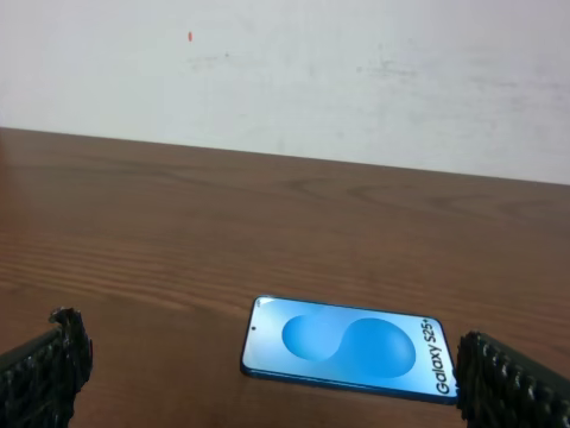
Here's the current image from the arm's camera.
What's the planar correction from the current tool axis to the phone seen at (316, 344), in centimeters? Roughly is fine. 3cm to the right and 15cm down
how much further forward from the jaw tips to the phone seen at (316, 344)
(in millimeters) 150mm
